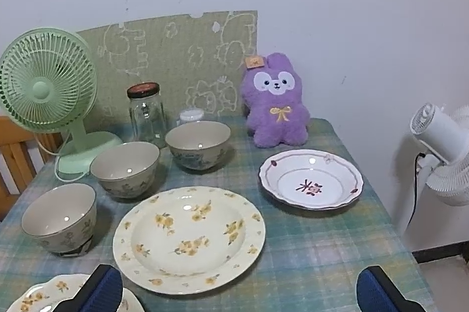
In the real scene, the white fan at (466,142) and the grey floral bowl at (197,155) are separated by 64.9 centimeters, point to point.
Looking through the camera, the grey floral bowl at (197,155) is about 52.9 centimeters away.
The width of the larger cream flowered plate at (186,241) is 20.4 centimeters.
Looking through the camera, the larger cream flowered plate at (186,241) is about 43.0 centimeters away.
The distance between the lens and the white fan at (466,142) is 61.1 centimeters.
